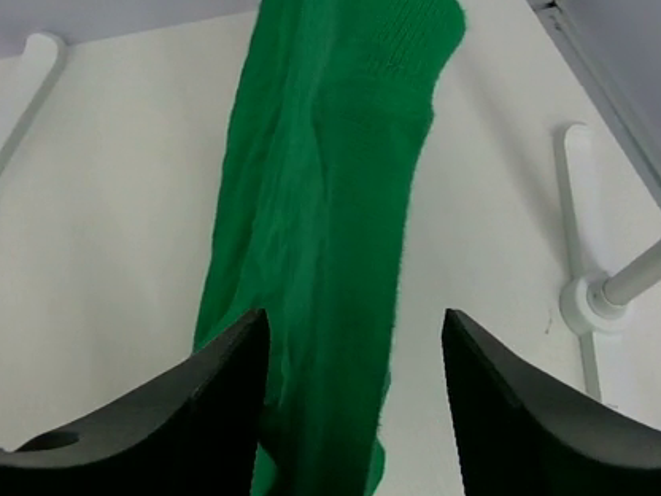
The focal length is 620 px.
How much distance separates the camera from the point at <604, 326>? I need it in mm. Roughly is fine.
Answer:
509 millimetres
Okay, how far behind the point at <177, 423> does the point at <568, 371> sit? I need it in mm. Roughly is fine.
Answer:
431 millimetres
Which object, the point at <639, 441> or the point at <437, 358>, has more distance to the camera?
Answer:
the point at <437, 358>
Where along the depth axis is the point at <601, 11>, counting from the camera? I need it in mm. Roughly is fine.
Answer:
701 millimetres
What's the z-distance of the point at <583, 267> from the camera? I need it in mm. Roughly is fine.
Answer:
538 millimetres
